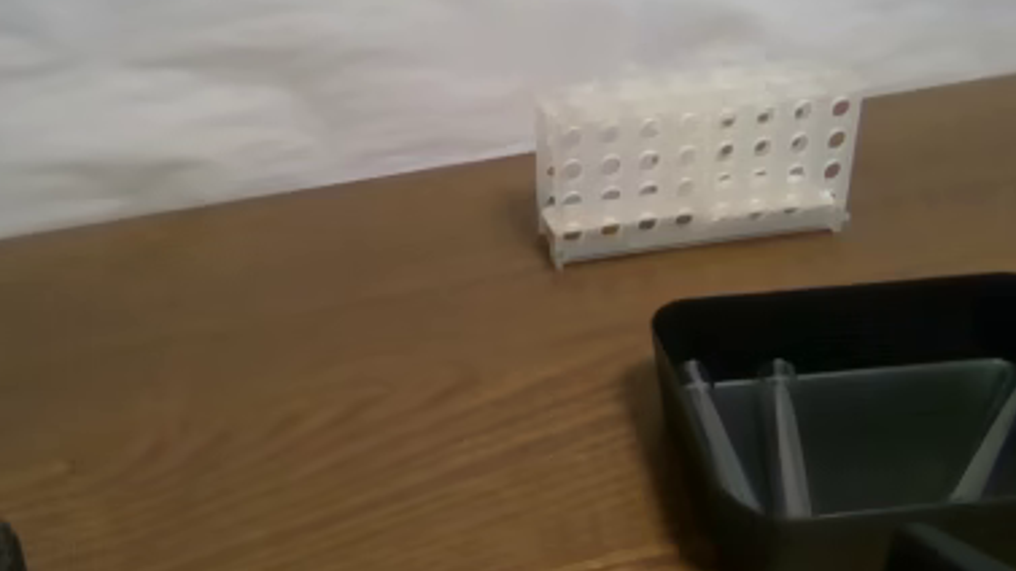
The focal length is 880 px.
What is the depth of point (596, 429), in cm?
38.6
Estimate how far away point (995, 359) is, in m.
0.40
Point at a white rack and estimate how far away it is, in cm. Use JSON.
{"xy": [688, 160], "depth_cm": 49.0}
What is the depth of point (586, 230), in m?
0.50
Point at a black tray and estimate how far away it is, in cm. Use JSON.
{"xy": [944, 402], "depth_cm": 38.4}
